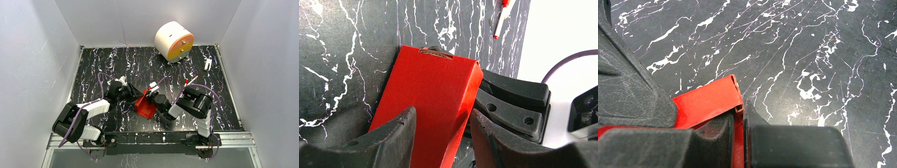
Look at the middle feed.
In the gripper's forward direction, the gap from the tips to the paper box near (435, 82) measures 0.017 meters.
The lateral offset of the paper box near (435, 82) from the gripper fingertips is 0.006 meters left.
